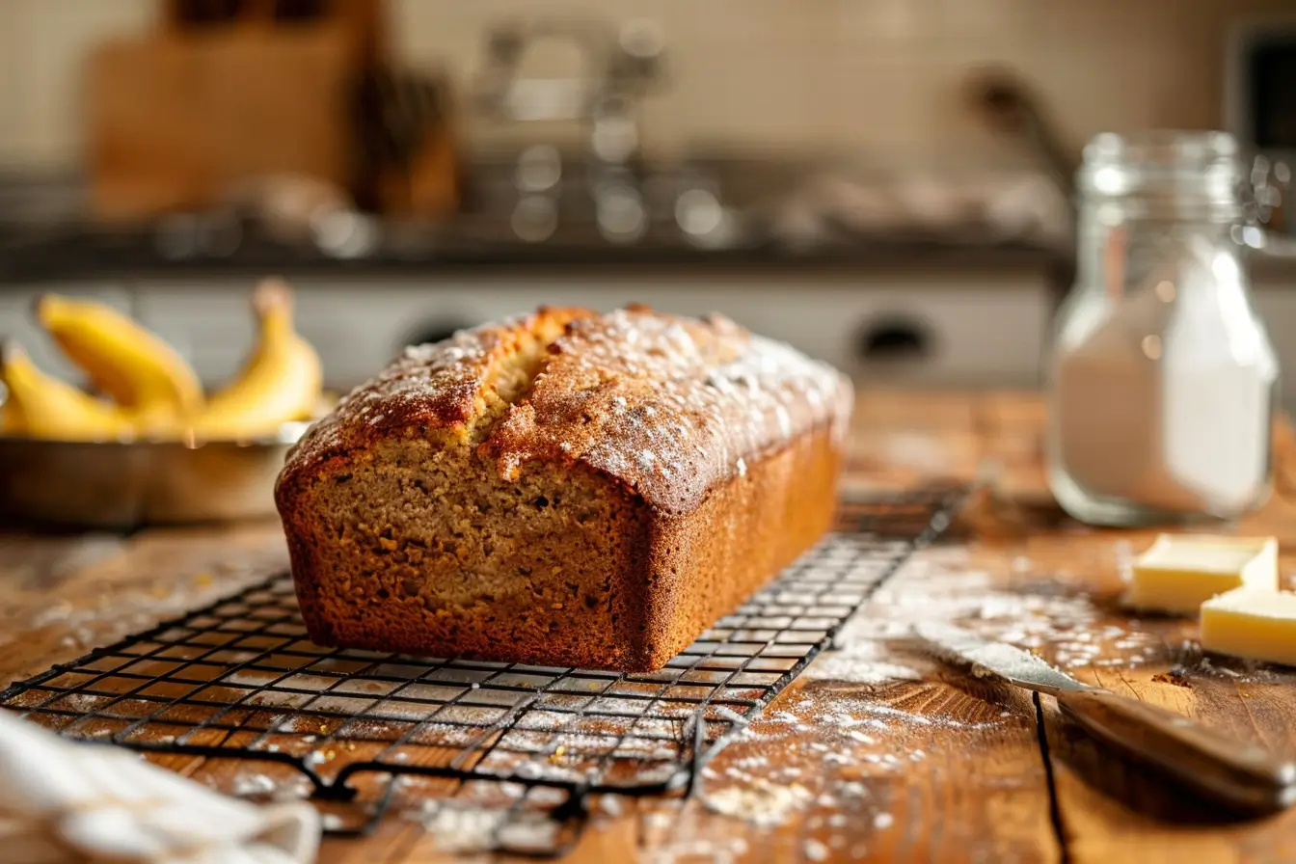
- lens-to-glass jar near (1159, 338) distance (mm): 974
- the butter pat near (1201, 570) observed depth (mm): 847
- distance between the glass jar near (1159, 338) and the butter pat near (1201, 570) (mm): 159
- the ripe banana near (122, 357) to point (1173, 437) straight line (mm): 476
